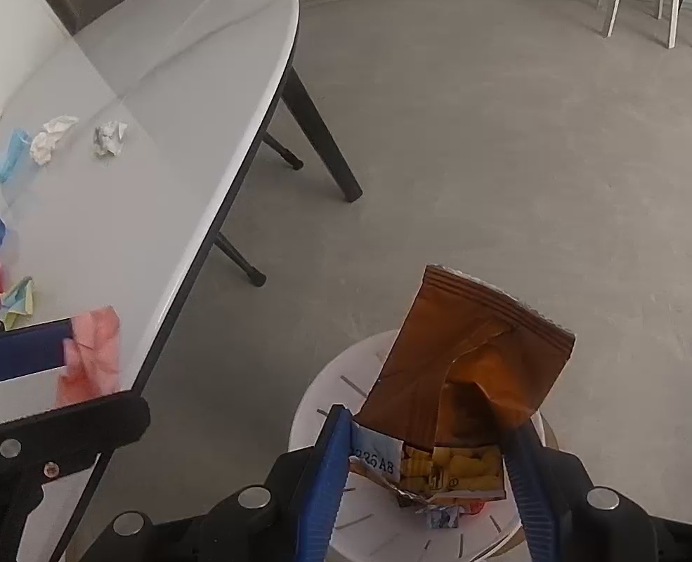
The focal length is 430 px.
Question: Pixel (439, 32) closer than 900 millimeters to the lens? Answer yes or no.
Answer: no

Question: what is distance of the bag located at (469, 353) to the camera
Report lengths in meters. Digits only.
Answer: 0.106

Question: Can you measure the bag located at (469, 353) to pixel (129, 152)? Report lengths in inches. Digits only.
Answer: 15.6

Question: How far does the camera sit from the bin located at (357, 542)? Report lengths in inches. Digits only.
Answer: 15.5

